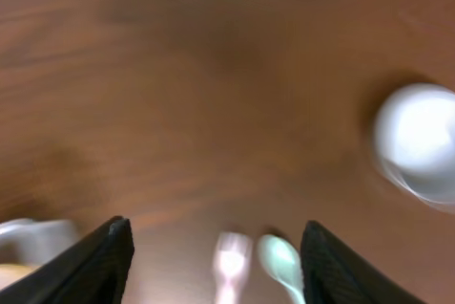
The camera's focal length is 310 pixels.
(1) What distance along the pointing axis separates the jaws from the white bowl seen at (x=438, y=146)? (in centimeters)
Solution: 25.4 cm
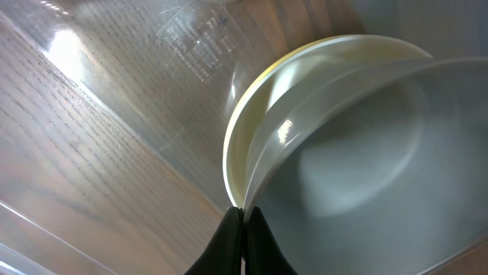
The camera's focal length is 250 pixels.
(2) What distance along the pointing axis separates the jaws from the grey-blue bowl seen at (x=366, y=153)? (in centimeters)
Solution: 6.1 cm
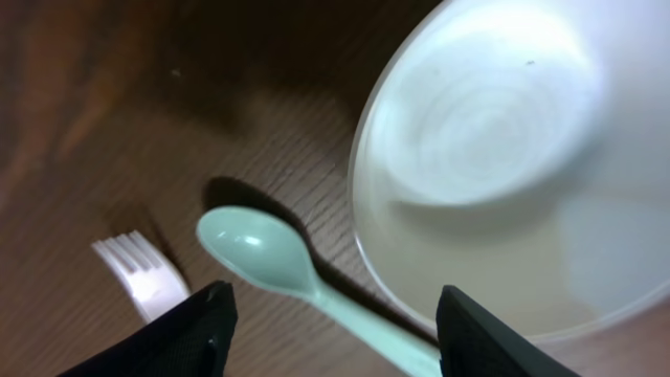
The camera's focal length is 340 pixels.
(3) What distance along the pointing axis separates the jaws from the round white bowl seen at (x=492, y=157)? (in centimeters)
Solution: 6.0 cm
